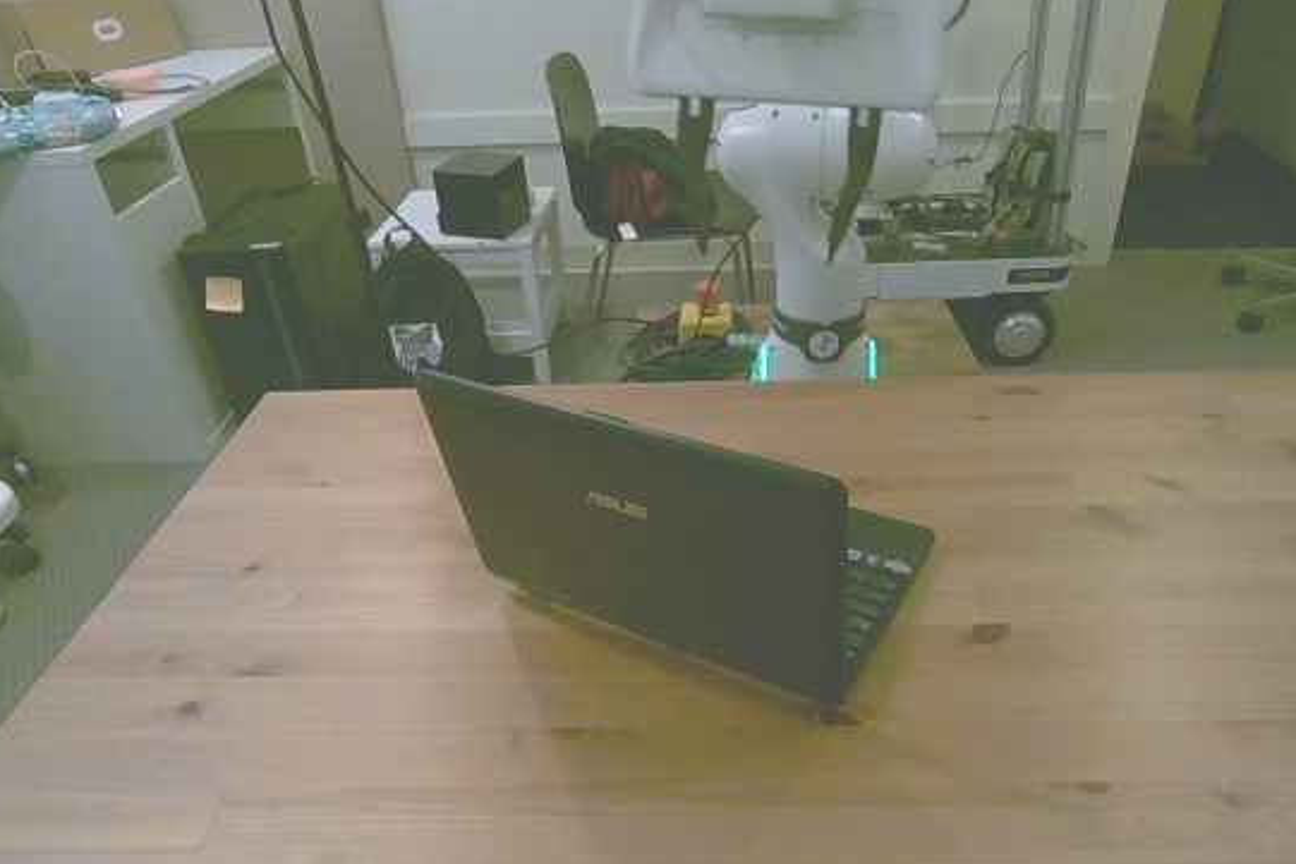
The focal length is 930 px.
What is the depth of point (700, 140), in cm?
60.0
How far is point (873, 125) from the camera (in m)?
0.574
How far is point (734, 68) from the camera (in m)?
0.576
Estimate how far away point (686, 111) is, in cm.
59.7
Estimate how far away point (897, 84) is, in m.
0.558
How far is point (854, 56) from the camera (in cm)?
55.9
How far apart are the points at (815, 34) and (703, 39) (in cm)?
6.9
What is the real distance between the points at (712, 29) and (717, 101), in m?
0.042
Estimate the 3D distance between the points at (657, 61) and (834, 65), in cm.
11.1
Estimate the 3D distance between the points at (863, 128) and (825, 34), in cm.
5.9
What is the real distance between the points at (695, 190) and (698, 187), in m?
0.002
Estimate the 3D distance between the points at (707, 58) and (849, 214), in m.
0.130
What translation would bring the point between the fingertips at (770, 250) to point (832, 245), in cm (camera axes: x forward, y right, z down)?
-2.1, 3.8, 0.1
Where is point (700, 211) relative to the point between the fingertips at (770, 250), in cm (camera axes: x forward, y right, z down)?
-0.8, -4.6, -2.4
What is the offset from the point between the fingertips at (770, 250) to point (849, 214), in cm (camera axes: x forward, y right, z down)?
-2.9, 4.8, -1.7
